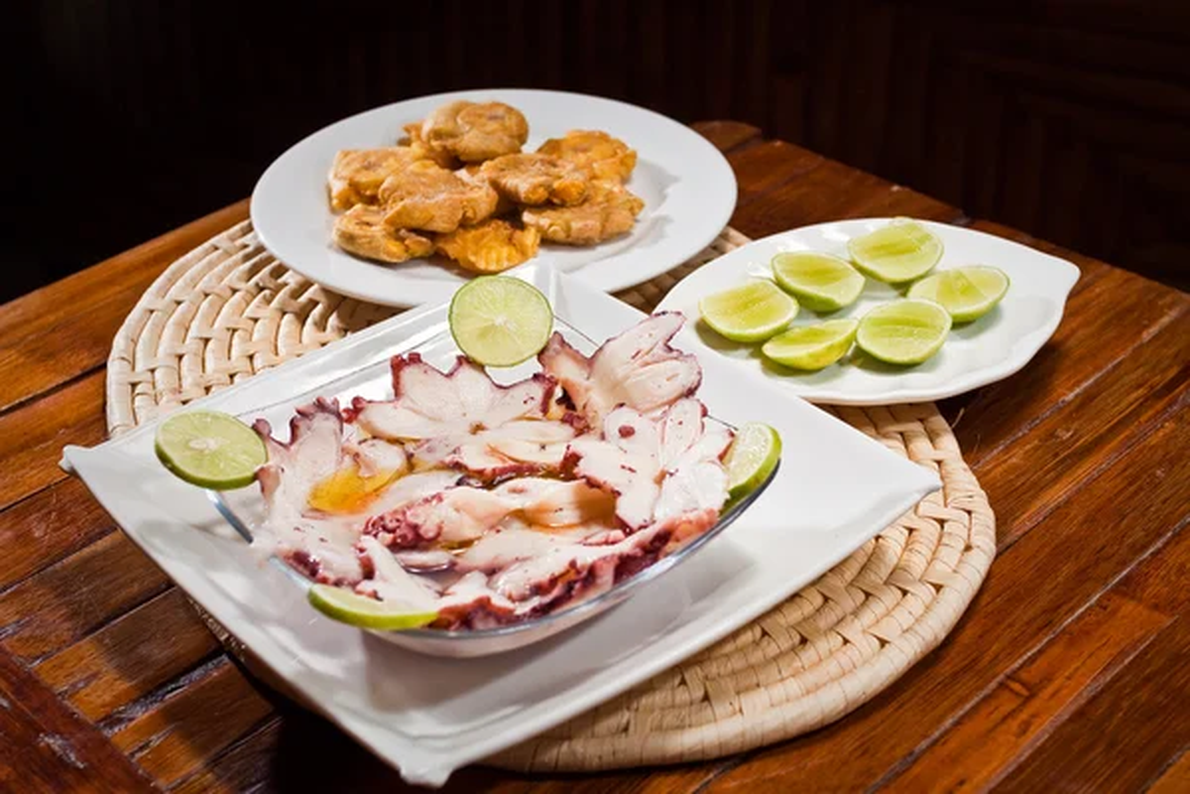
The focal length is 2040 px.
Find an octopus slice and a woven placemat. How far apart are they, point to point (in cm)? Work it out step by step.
Octopus slice: pixel (488, 513), depth ≈ 80.7 cm
Woven placemat: pixel (697, 693), depth ≈ 81.7 cm
Difference across the image ≈ 11.0 cm
Depth difference = 81.7 - 80.7 = 1.0 cm
Total distance = sqrt(difference across the image^2 + depth difference^2) = sqrt(11.0^2 + 1.0^2) = 11.0 cm
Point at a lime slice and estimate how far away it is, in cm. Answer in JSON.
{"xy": [365, 610], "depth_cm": 72.9}
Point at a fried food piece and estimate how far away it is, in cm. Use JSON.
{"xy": [588, 217], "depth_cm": 112.9}
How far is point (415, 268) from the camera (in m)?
1.11
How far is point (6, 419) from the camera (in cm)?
102.6
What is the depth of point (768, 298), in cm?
104.4
